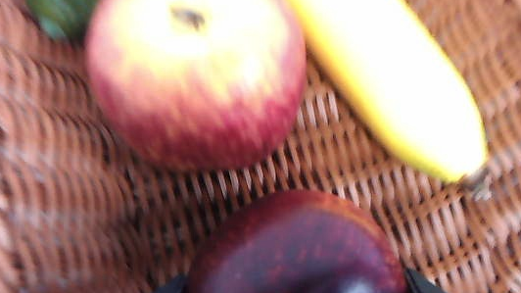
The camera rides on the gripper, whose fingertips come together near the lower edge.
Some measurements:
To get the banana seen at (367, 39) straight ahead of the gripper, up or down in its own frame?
up
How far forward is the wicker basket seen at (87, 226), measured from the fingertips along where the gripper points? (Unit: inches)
1.2in
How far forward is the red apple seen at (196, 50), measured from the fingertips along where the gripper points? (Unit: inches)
1.0in
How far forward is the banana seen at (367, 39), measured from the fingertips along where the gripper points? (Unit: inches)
2.5in
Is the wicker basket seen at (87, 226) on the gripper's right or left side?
left
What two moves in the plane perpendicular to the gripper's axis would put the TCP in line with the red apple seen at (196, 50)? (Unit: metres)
left by 0.030m; up by 0.061m
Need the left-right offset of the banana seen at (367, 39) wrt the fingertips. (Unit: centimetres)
right by 2.4cm
